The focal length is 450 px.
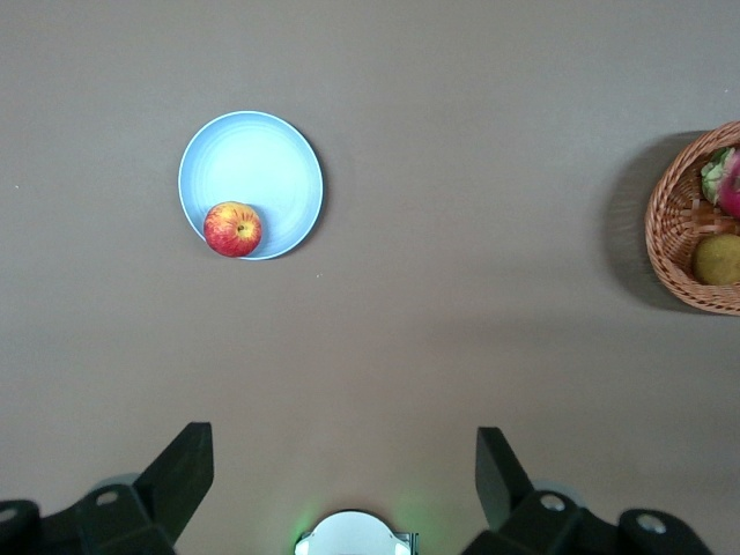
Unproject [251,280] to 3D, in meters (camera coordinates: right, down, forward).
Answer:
(-0.179, -0.003, 0.658)

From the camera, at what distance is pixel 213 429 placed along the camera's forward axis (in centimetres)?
70.3

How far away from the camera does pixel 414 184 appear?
0.626m

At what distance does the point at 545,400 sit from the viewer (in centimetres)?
67.9

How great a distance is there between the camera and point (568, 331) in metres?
0.658

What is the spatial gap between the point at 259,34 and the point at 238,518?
0.737m

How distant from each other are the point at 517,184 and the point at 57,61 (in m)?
0.655

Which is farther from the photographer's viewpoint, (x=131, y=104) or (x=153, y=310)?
(x=153, y=310)

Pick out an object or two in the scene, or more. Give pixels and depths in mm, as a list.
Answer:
- light blue plate (253, 162): 620 mm

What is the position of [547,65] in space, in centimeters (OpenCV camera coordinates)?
(23.1, -28.9, 59.2)

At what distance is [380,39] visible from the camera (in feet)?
1.942

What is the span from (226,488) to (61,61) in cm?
67.3

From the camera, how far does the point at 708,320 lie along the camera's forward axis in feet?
2.130

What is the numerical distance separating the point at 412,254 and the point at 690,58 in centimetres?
44.7

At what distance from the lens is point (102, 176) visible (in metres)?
0.636

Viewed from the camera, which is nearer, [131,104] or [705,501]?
[131,104]

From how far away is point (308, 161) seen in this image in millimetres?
610
